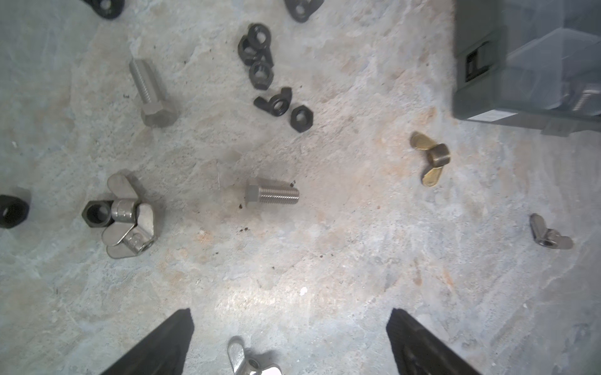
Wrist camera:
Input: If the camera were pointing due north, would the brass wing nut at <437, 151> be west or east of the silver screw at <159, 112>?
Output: east
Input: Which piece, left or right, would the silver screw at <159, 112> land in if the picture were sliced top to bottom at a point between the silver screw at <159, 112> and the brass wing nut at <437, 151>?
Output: left
